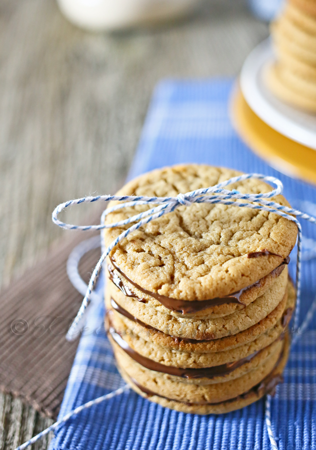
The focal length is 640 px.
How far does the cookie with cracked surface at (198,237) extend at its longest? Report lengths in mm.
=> 70 millimeters
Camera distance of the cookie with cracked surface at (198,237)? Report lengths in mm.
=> 240 millimeters
